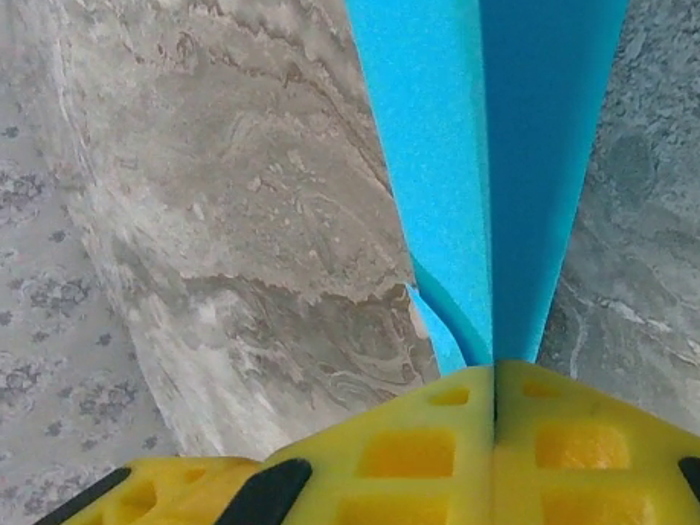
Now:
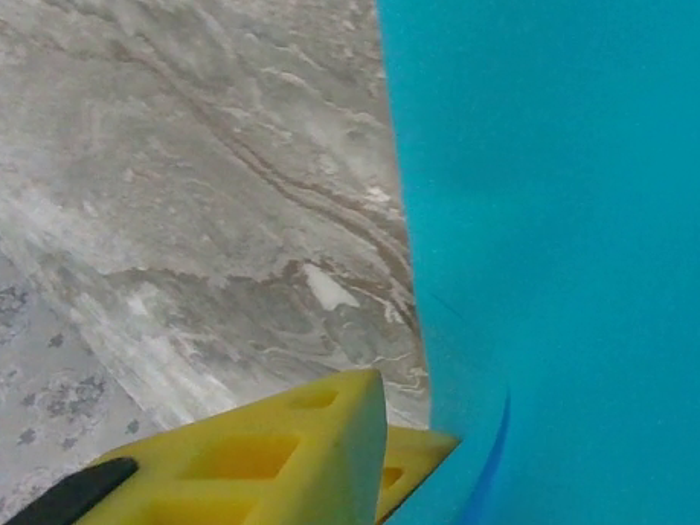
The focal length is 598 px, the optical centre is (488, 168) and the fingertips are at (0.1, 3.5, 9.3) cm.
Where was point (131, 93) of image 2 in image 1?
[289, 110]
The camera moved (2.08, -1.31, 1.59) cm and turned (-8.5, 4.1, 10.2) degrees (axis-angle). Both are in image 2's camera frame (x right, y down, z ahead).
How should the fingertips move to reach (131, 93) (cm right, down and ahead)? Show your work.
In image 1: (289, 110)
Lens distortion: small
Corrected for the turn = (289, 110) rotated by (8.5, -4.1, -10.2) degrees = (220, 58)
Disparity in x = 220 - 131 = 89 px
Pixels from centre = 220 - 488 = -268 px
Depth = (focal length * move right - pixels from centre * move ahead) / disparity = (598 * 2.08 - (-268) * 1.59) / 89 = (1243.84 - (-426.12)) / 89 = 1669.96 / 89 = 18.8 cm
Right of the camera = (x - centre x) * depth / focal length = (131 - 488) * 18.8 / 598 = -11.2 cm
Down from the camera = (y - centre y) * depth / focal length = (93 - 168) * 18.8 / 598 = -2.4 cm
From the fingertips = (right, down, depth) - fingertips = (-11.2, -2.4, 18.8) - (0.1, 3.5, 9.3) = (-11.3, -5.9, 9.5) cm
Would the fingertips close on that exact spot? no
